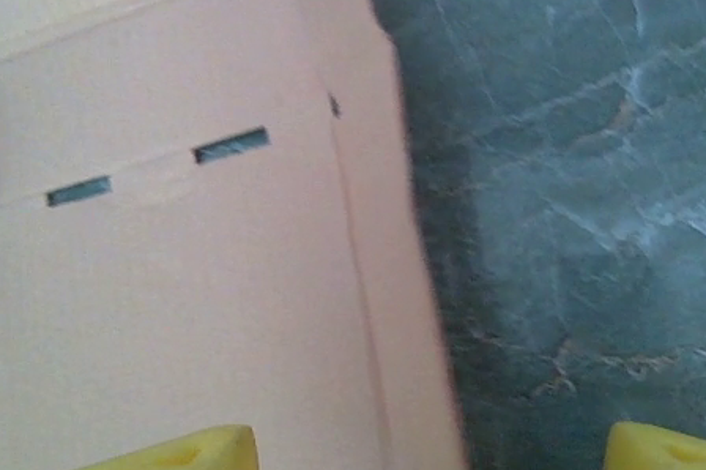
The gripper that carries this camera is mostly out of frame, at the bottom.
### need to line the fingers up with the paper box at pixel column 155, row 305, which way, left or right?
Left

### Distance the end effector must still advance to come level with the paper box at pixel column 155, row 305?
About 0.056 meters

